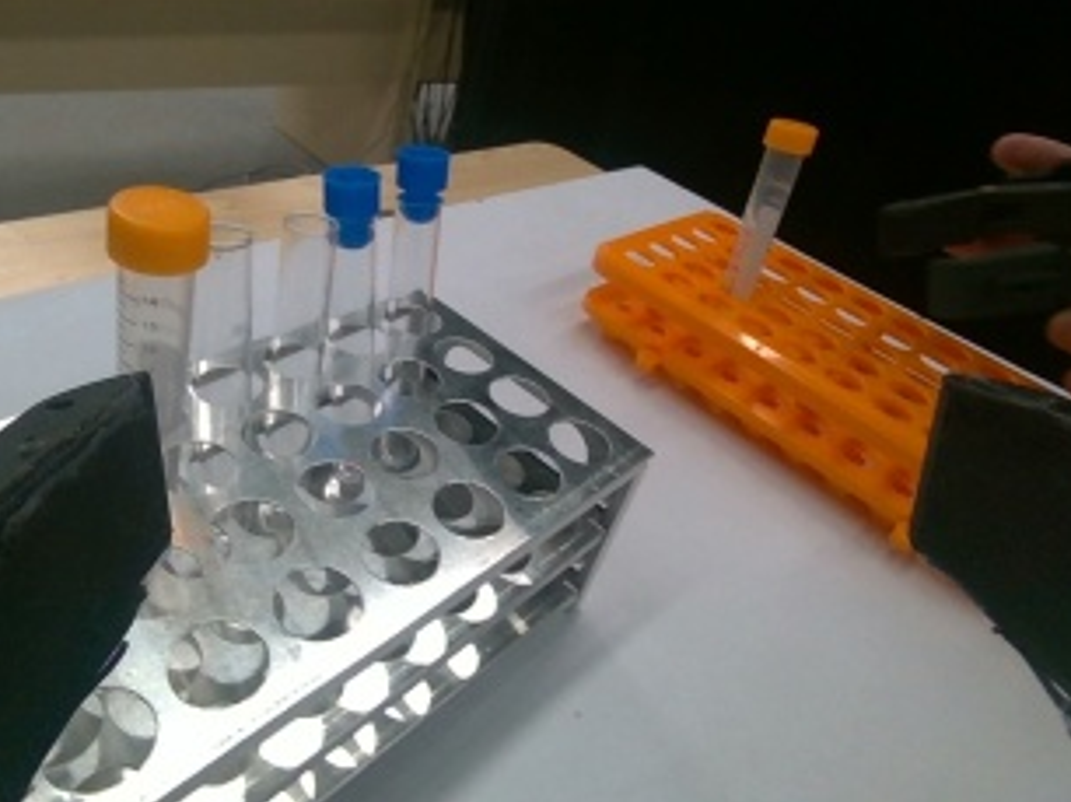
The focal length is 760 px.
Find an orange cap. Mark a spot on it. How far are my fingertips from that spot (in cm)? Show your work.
Where the fingertips would meet: pixel (525, 398), depth ≈ 11.2 cm
Orange cap: pixel (155, 215), depth ≈ 15.5 cm
Ahead = object depth - fingertip depth = 15.5 - 11.2 = 4.3 cm
Right of the fingertips ≈ -7.2 cm
Down from the fingertips ≈ -3.7 cm
Straight-line distance = sqrt(ahead^2 + right^2 + down^2) = sqrt(4.3^2 + (-7.2)^2 + (-3.7)^2) = 9.2 cm
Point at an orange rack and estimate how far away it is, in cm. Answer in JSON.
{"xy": [810, 358], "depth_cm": 34.5}
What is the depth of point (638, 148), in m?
1.370
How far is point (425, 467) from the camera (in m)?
0.197
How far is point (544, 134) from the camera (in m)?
1.511
